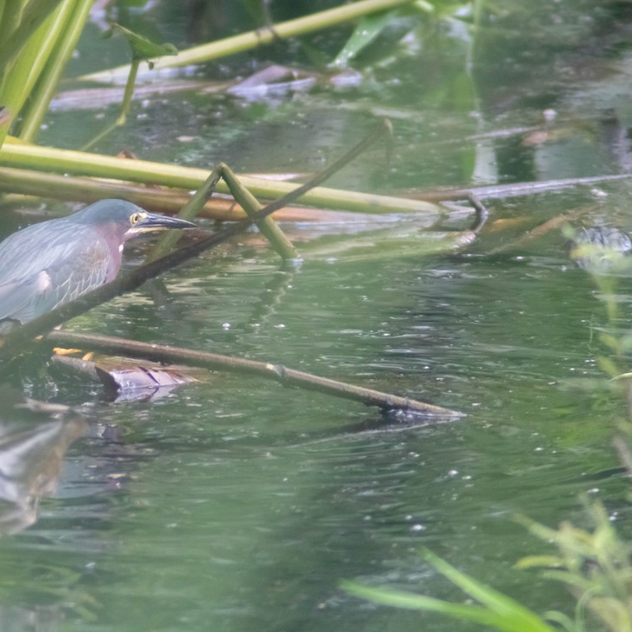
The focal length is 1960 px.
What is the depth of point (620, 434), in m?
2.616
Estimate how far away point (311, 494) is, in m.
2.492
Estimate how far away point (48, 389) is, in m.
2.943
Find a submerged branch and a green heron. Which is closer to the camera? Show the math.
Submerged branch: pixel (245, 369), depth ≈ 256.0 cm
Green heron: pixel (59, 262), depth ≈ 331.6 cm
Compare the depths: 256.0 < 331.6
Answer: submerged branch
